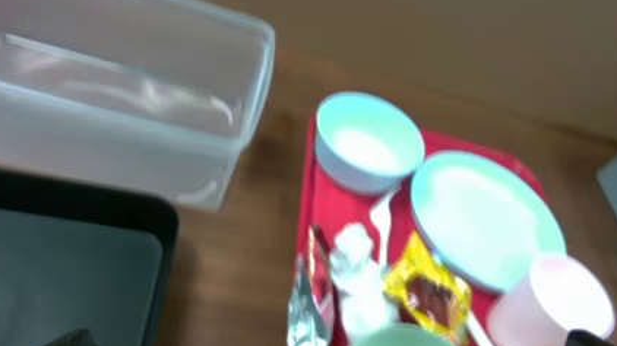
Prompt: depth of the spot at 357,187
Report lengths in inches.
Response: The estimated depth of the spot at 357,187 from the camera is 19.0 in.

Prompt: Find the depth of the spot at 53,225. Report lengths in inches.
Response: The picture puts the spot at 53,225 at a depth of 14.7 in.

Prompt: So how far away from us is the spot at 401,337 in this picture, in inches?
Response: In camera coordinates, the spot at 401,337 has a depth of 13.8 in.

